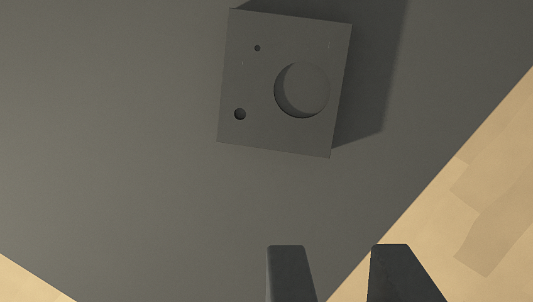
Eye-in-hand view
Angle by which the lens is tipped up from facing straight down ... 17°
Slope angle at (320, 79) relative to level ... 0°
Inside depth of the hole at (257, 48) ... 0.004 m
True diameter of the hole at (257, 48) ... 0.005 m
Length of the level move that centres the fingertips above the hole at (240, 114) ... 0.068 m
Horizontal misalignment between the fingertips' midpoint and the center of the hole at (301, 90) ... 0.018 m
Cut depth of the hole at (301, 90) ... 0.005 m
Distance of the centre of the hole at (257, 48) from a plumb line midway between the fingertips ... 0.067 m
